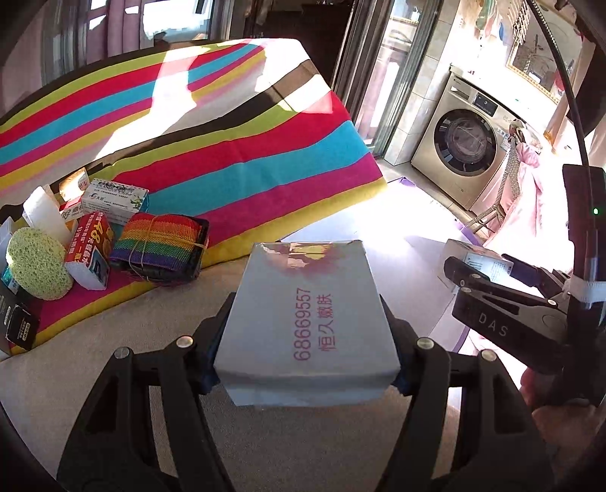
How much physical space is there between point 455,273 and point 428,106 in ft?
5.291

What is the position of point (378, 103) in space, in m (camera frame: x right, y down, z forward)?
(0.475, -0.863, 1.300)

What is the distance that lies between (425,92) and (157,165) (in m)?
1.569

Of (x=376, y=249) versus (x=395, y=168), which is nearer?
(x=376, y=249)

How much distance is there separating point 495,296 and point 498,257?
8.8cm

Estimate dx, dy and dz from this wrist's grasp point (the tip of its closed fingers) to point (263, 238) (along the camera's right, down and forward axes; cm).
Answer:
(-4.0, -3.2, 9.3)

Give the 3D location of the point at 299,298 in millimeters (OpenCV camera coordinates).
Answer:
(-3, 26, 95)

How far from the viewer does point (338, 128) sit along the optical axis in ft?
1.121

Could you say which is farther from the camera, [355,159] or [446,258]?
[355,159]

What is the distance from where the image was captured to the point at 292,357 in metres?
0.075

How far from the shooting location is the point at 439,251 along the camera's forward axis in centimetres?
41.1

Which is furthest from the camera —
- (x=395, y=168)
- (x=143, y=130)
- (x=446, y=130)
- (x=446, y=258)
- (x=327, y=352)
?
(x=395, y=168)

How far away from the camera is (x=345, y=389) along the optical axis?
0.070 metres

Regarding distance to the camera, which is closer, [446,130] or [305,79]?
[305,79]

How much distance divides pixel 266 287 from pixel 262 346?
2.9 cm

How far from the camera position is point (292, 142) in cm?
33.6

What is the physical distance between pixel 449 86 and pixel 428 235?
1434 mm

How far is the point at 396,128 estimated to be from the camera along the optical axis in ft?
4.766

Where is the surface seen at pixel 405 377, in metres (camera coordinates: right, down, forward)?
(0.034, 0.049, 0.064)

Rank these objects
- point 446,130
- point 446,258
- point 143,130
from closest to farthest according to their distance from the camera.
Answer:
point 446,258
point 143,130
point 446,130

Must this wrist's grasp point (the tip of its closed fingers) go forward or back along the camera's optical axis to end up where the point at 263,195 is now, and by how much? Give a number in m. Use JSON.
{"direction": "forward", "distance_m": 0.120}

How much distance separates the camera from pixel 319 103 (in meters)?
0.348

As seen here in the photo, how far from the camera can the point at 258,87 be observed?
363 millimetres

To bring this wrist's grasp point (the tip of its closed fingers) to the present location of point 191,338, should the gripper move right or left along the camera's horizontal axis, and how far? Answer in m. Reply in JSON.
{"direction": "left", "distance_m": 0.043}

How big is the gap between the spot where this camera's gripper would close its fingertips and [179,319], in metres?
0.093

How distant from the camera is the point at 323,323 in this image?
8.6 centimetres

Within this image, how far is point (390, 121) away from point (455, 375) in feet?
5.538
